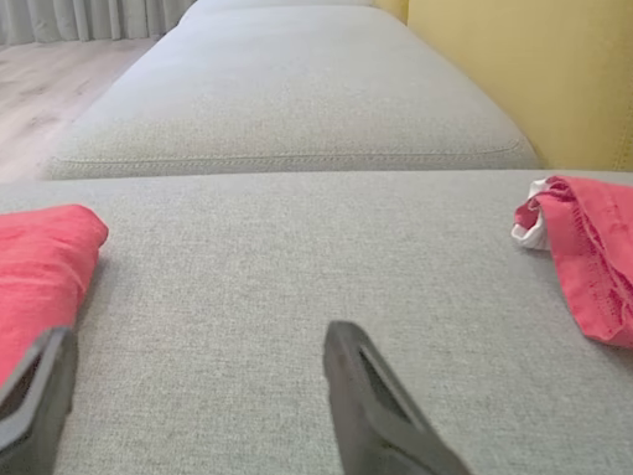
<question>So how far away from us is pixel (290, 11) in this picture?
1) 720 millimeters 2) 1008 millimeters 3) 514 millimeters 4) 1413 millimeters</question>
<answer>4)</answer>
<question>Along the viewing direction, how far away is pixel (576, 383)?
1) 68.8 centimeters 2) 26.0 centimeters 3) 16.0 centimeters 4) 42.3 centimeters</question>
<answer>2)</answer>
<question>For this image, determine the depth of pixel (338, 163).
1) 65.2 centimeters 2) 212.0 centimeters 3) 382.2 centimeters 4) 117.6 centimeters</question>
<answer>1)</answer>
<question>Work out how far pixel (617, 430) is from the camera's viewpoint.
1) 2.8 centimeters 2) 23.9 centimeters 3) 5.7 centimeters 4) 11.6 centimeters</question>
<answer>2)</answer>
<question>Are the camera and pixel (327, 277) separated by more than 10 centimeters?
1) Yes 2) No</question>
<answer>1)</answer>
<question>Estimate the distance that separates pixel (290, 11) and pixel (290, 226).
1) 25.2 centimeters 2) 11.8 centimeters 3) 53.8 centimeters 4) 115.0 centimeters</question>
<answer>4)</answer>
